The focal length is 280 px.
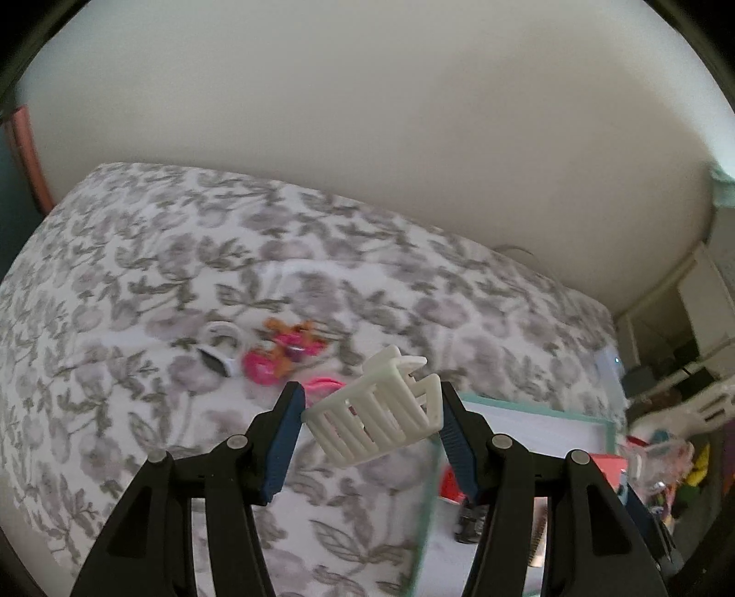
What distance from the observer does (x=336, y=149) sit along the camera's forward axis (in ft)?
1.26

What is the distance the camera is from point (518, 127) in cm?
28.6

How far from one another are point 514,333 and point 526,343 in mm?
24

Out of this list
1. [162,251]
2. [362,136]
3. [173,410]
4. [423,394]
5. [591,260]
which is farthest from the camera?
[591,260]

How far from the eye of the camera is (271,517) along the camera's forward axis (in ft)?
0.64

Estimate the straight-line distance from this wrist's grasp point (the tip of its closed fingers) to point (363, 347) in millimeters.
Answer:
170

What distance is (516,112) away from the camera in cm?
27.0

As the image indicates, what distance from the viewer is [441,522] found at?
0.21 meters

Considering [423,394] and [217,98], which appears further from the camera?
[217,98]

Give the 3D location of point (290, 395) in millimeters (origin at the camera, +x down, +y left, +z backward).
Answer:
(30, 29, -102)

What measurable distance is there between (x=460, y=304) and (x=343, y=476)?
249mm

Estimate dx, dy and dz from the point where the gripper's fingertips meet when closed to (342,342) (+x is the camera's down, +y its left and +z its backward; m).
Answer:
(-0.006, 0.024, -0.168)

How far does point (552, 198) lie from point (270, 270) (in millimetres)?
434

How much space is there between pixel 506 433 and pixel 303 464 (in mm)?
221

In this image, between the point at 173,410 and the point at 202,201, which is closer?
the point at 173,410

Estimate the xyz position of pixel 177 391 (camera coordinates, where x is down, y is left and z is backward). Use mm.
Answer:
(77, 192, -234)

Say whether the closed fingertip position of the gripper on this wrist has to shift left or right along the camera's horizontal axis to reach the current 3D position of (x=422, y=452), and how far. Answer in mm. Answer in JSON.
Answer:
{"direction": "right", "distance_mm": 57}

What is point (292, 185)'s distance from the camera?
1.364ft

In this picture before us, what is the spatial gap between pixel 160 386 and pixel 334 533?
225mm

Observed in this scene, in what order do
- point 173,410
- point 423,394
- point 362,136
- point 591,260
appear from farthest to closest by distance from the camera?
point 591,260, point 362,136, point 173,410, point 423,394

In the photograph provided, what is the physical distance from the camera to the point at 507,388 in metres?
0.30

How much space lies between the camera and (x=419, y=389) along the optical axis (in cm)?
9.7

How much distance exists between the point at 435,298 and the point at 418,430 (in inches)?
10.87

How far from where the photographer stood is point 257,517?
19.3 centimetres

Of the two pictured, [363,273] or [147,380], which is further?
[363,273]

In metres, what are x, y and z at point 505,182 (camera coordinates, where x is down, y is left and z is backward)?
(-0.204, -0.213, -0.360)

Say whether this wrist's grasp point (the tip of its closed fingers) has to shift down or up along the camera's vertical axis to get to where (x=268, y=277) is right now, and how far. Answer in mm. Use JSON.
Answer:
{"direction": "up", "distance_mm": 80}
